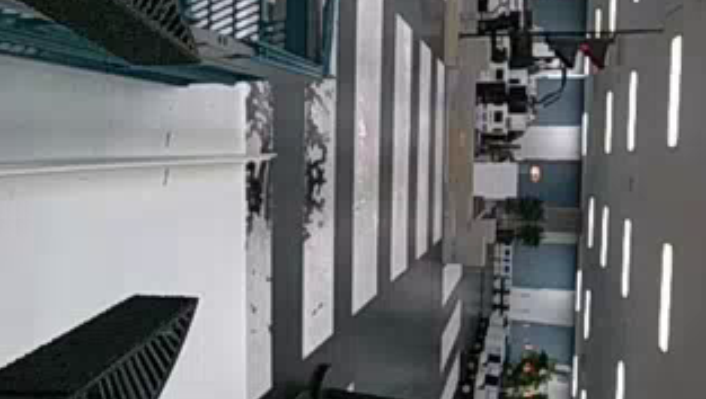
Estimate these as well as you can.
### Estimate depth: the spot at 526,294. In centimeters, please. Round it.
1387 centimeters

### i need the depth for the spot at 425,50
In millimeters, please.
5043 millimeters

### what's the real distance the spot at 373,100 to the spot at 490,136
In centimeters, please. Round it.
695 centimeters

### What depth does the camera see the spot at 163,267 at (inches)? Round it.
19 inches

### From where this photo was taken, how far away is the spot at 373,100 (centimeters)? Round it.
348 centimeters

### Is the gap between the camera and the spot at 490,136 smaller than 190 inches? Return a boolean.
False

